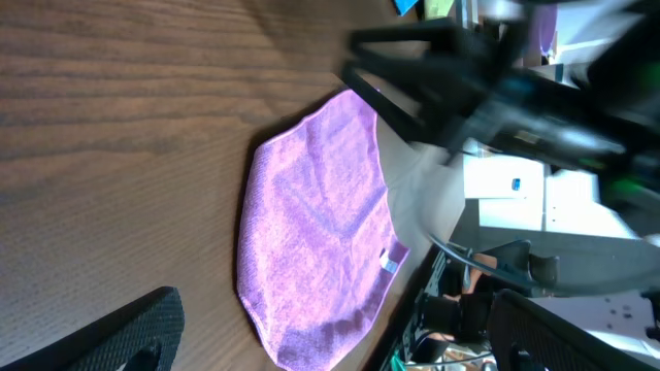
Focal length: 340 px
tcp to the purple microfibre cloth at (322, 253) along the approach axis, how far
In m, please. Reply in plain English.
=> Depth-wise, along the approach, the purple microfibre cloth at (322, 253) lies in front of the fingers by 0.244 m.
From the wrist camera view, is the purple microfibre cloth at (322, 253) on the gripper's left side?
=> Yes
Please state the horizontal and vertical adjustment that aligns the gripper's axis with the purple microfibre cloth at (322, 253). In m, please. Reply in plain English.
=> To line the gripper up with the purple microfibre cloth at (322, 253) in its own frame, it should move 0.012 m to the left and 0.169 m down.
